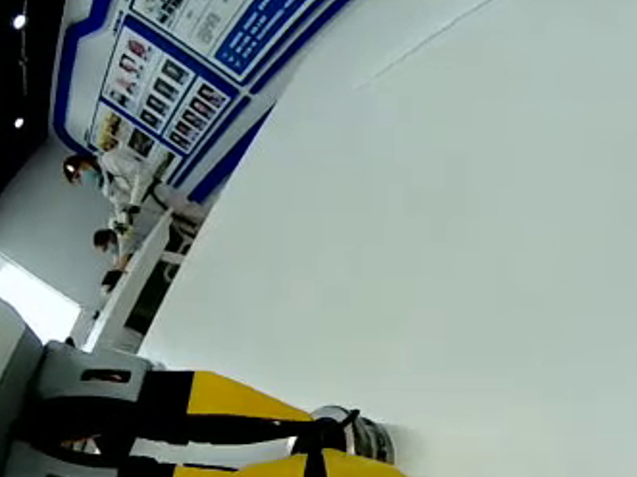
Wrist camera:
<question>depth from camera for the spot at (54, 374)
Tell me briefly.</question>
<answer>Roughly 6 inches from the viewpoint.</answer>
<question>depth from camera for the spot at (453, 189)
Answer in a sentence.</question>
<answer>The spot at (453, 189) sits about 8 inches away.</answer>
<question>Which is the closer of the two, the spot at (185, 333) or the spot at (254, 112)? Answer in a sentence.</question>
<answer>It's the spot at (185, 333).</answer>
<question>How far is the spot at (206, 177) from where the picture was taken? Tell me briefly.</question>
<answer>About 142 inches.</answer>
<question>Tell me how far into the scene the spot at (355, 264) sits, measured from the camera. Tell me briefly.</question>
<answer>Close to 9 inches.</answer>
<question>From where this photo was taken, how far away is the spot at (189, 83)? Answer in a sentence.</question>
<answer>I'd estimate 109 inches.</answer>
<question>Estimate the distance that separates the spot at (453, 189) and the spot at (206, 177). Tell me briefly.</question>
<answer>Best guess: 143 inches.</answer>
<question>I'm wondering how far the spot at (189, 83) is from the spot at (54, 374). Tell me briefly.</question>
<answer>Straight line: 118 inches.</answer>
